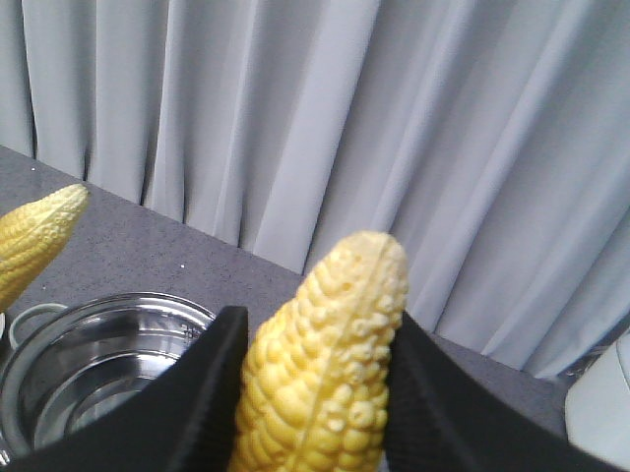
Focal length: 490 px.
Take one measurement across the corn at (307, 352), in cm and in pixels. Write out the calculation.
Real size ≈ 2.9 cm
Endpoints: (252, 344), (387, 365)
Size in the image = √((387 − 252)² + (365 − 344)²) = 137 px
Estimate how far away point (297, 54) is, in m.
0.705
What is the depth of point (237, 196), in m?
0.851
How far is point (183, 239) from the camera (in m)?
0.896
